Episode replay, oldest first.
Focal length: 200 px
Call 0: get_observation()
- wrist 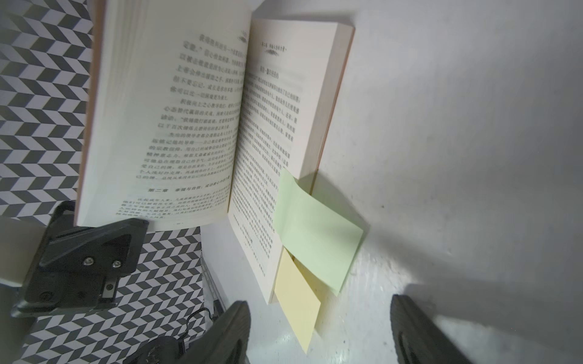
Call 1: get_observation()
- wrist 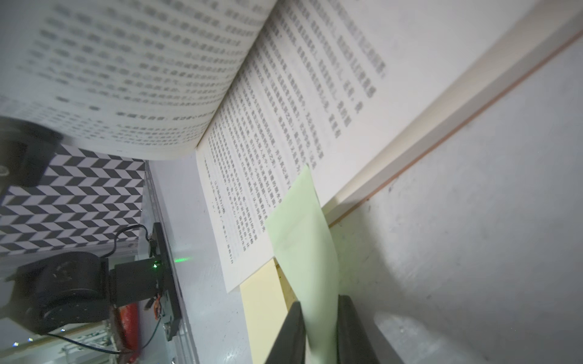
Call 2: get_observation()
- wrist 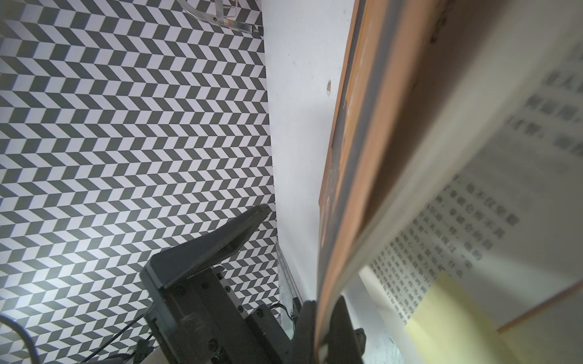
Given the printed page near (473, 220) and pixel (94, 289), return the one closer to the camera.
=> printed page near (473, 220)
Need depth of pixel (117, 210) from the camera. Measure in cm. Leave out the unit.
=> 45.5
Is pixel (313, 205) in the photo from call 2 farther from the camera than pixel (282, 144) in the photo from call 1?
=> yes
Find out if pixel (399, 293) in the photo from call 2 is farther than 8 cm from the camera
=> yes
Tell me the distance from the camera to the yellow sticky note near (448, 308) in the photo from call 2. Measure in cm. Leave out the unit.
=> 9.5
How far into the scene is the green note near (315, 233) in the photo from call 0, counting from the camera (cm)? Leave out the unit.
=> 13.4
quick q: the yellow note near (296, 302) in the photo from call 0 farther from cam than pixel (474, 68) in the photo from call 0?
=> yes
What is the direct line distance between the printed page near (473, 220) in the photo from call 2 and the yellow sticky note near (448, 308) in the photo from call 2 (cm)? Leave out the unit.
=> 4.1
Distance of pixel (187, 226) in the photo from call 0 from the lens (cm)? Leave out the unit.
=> 23.2
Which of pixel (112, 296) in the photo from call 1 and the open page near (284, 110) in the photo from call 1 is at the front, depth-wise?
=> open page near (284, 110) in the photo from call 1
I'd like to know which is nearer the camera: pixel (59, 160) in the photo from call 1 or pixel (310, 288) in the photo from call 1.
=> pixel (310, 288) in the photo from call 1
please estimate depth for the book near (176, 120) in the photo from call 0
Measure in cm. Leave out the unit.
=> 15.3
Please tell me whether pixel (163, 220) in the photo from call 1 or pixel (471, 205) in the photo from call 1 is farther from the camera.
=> pixel (163, 220) in the photo from call 1
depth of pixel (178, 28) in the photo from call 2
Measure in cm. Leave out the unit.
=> 40.1
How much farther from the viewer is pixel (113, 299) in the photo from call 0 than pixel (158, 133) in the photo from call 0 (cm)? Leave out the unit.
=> 5.5
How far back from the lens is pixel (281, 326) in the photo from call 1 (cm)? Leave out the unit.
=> 8.0
